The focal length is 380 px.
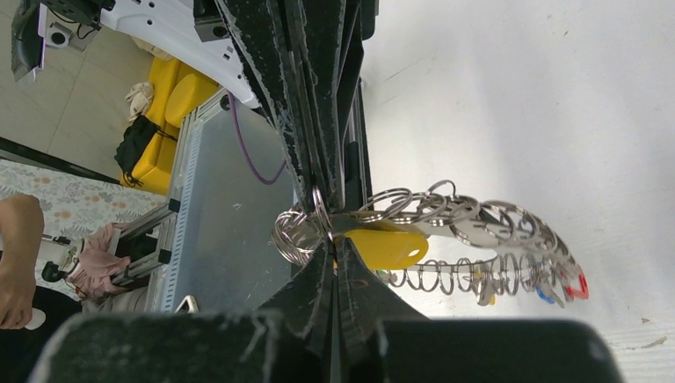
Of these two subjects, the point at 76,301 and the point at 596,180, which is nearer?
the point at 596,180

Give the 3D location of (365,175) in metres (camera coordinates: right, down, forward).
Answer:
(0.040, -0.022, 0.541)

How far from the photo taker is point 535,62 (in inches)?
16.89

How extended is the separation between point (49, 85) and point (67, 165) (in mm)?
540

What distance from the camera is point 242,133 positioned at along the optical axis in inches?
32.08

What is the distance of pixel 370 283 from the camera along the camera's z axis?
9.6 cm

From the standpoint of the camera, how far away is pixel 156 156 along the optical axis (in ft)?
7.779

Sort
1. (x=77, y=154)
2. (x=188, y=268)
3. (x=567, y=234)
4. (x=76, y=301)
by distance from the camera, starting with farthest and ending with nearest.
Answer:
1. (x=77, y=154)
2. (x=76, y=301)
3. (x=188, y=268)
4. (x=567, y=234)

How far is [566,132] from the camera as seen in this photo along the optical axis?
14.89 inches

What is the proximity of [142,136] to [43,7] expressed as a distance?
6.426 ft

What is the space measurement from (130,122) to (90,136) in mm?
278

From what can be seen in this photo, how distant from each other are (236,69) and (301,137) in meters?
0.400

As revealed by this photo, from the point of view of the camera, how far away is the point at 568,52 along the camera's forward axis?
0.409 meters

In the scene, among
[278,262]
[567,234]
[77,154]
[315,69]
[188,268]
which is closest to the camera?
[315,69]

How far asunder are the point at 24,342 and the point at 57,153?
193.8 centimetres

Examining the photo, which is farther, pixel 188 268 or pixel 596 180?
pixel 188 268

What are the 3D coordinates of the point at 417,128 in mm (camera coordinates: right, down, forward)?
(106, -84, 508)

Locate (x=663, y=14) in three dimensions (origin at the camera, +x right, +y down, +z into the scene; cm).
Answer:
(31.1, -16.9, 36.2)

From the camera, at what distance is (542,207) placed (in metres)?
0.366

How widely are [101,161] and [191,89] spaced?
0.783 meters

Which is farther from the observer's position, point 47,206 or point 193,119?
point 47,206

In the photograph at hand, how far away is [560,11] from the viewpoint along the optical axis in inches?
17.07

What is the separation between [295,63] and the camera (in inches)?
4.66
